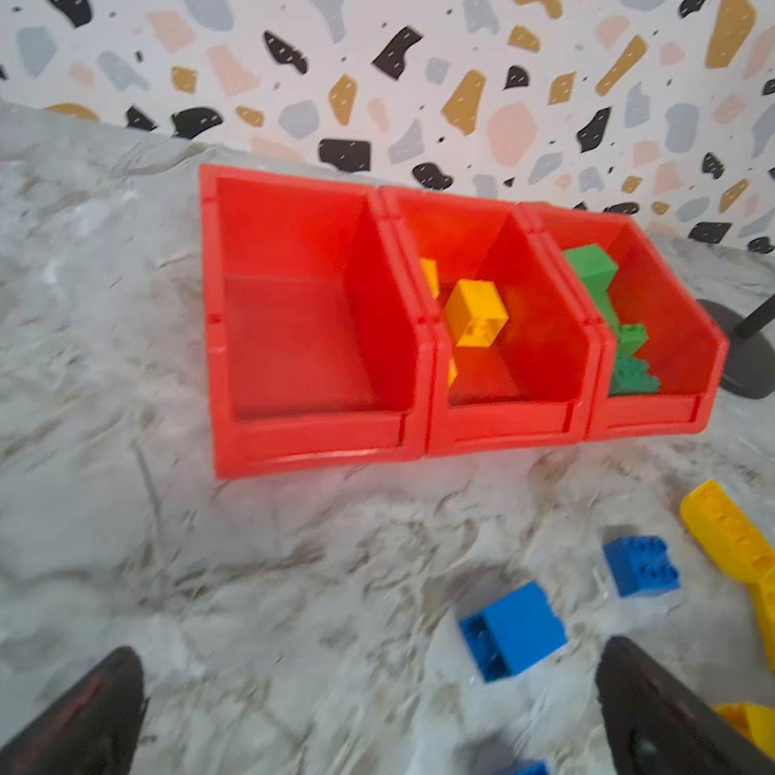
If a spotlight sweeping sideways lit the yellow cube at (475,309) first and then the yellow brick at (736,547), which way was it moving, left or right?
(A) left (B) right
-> B
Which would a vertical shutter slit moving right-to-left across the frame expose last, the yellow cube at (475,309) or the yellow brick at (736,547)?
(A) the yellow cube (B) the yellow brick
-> A
